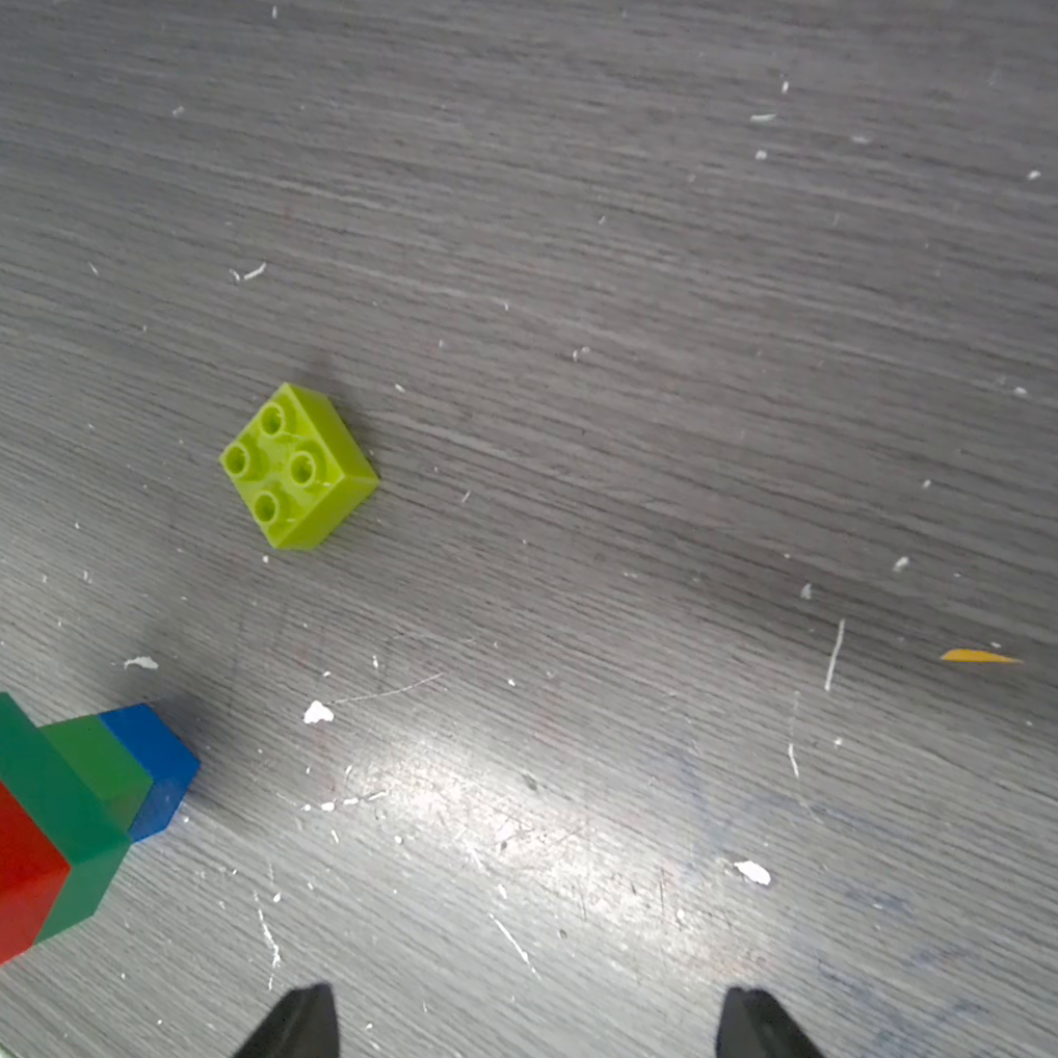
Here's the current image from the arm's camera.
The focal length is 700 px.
Find the real distance, not the image one, between the red block at 19,863 and the matte grey wood grain at 961,355. A rough figure will do. Don't use digits.
Twenty-six centimetres
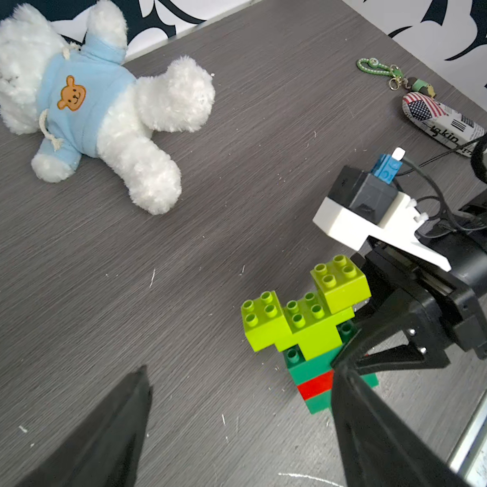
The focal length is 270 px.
Find the real distance, not the image one, between the red block at 316,386 and the green brick at 340,279. A rough figure will do. Don't use digits.
Nine centimetres
